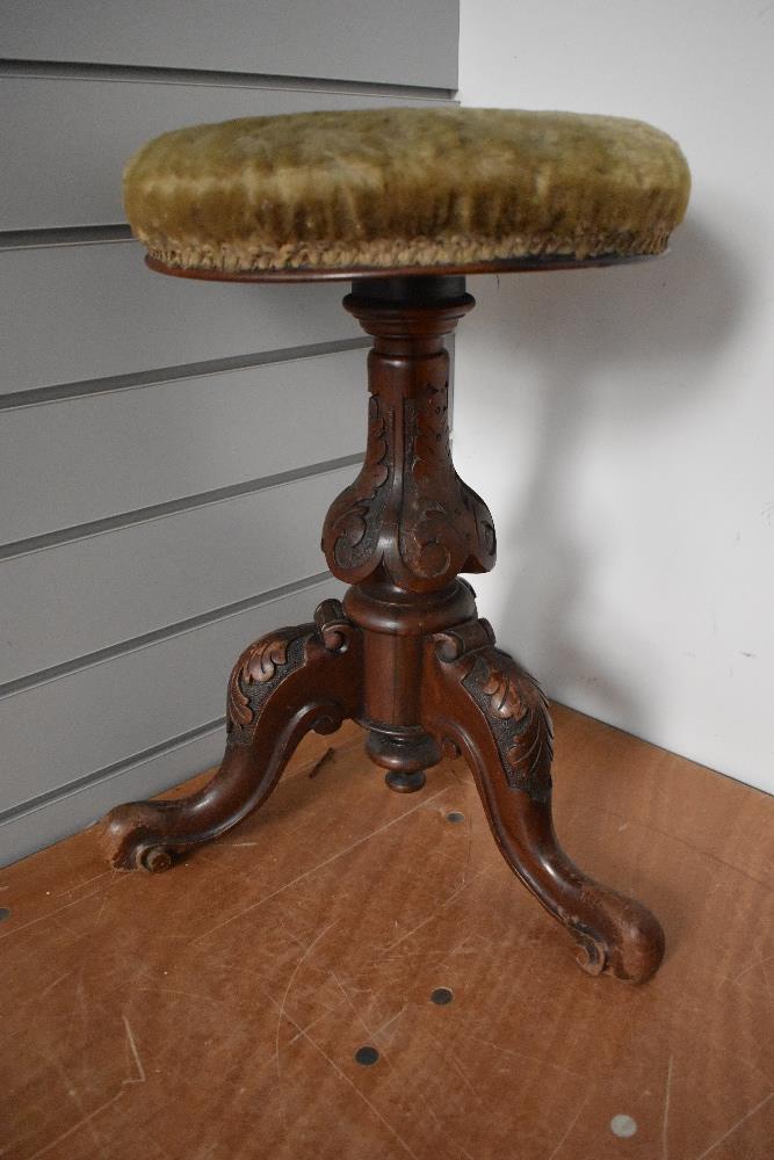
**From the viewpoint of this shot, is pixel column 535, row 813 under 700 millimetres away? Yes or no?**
no

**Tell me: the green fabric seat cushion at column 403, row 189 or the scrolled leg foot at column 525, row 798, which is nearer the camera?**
the green fabric seat cushion

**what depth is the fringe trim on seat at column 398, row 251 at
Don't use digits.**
eight hundred twenty-nine millimetres

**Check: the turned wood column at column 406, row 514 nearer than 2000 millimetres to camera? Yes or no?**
yes

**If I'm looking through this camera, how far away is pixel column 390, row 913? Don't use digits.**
one thousand eighty-eight millimetres

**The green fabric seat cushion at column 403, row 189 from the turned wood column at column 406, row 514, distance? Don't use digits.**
two hundred seventy-two millimetres

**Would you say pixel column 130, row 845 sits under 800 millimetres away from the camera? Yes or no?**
no

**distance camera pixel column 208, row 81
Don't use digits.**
one thousand one hundred eleven millimetres

